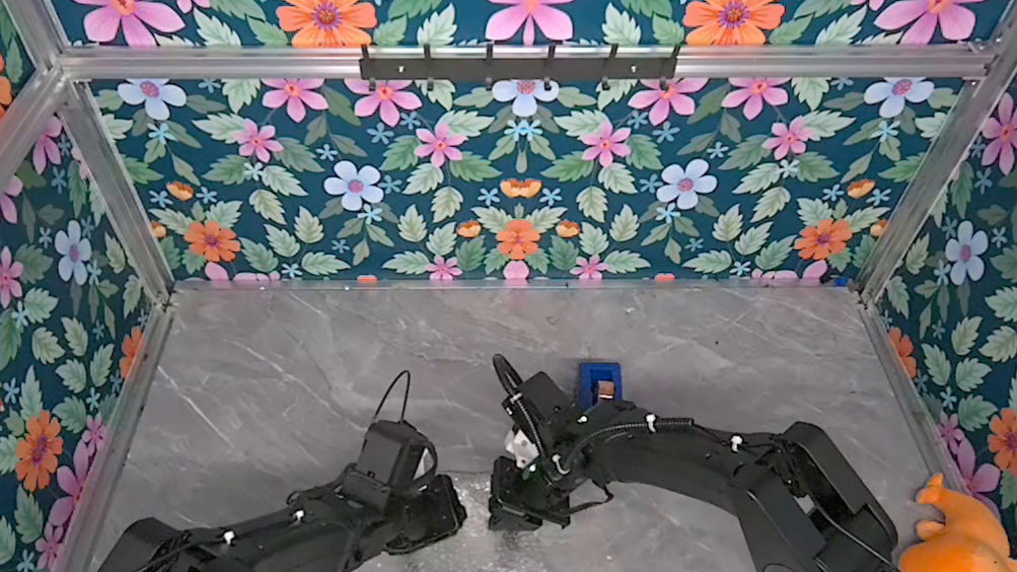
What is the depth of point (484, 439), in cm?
103.6
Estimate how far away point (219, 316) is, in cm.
119.4
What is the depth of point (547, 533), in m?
0.950
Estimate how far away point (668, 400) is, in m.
1.086
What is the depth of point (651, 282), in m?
1.262
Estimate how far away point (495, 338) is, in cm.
116.4
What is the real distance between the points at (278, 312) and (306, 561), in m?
0.670
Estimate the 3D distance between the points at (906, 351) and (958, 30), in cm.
48.2
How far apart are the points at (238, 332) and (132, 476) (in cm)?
27.6
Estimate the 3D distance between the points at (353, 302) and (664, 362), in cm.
50.1
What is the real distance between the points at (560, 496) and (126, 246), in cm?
79.8
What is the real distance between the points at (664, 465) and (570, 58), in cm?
56.4
